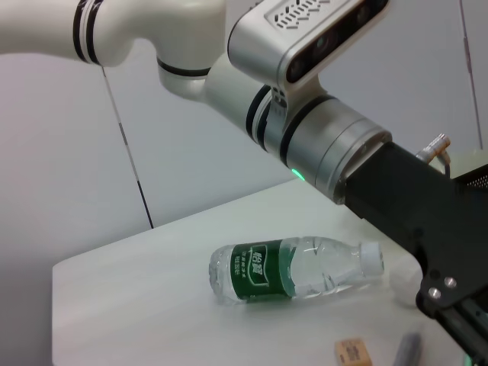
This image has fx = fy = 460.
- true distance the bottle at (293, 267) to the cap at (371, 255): 2.9 in.
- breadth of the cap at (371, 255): 0.8 in.
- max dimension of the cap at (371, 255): 1.2 in.
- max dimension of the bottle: 7.0 in.
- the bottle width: 2.3 in.
